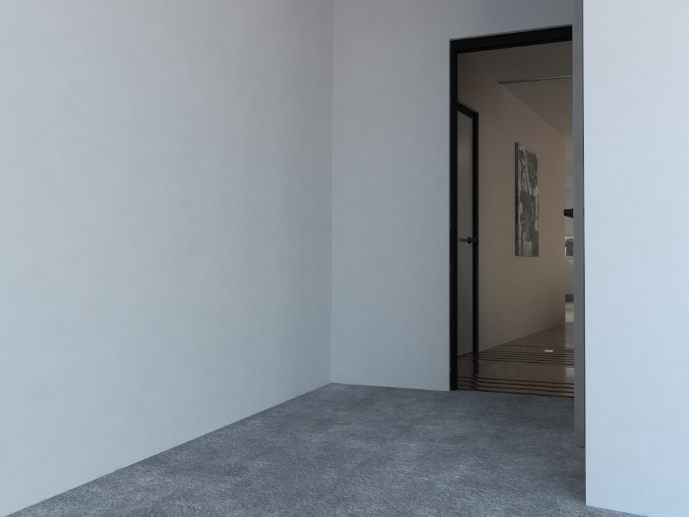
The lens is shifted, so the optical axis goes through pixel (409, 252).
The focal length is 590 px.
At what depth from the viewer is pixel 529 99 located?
20.5 ft

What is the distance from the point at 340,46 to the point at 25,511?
2.98 meters

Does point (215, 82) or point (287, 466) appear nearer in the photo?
point (287, 466)

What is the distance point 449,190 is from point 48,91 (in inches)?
85.0

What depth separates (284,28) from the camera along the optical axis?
10.6 feet

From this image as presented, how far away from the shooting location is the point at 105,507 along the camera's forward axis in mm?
1779

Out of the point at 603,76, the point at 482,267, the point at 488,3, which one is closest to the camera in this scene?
the point at 603,76

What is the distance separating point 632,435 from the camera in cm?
175

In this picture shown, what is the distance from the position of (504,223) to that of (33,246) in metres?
4.48

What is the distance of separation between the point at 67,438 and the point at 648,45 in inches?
86.4

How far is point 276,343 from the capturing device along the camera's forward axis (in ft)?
10.3

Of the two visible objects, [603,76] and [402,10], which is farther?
[402,10]

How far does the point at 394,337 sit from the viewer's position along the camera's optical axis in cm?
360

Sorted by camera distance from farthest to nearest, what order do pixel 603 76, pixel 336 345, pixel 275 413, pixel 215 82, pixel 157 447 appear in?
pixel 336 345 > pixel 275 413 > pixel 215 82 > pixel 157 447 > pixel 603 76

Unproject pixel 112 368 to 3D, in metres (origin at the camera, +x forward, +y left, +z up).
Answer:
(2.09, 1.05, -0.41)

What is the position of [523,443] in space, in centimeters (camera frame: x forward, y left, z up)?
(244, -47, -79)

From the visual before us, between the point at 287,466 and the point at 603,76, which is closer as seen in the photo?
the point at 603,76

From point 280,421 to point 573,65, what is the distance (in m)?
2.06

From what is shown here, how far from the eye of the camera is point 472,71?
5.08 m

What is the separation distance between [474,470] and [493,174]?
12.3 feet

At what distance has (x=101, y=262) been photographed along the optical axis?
6.73 feet

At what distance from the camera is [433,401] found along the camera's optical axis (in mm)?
3211

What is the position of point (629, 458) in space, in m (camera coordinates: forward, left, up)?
(1.76, -0.65, -0.61)
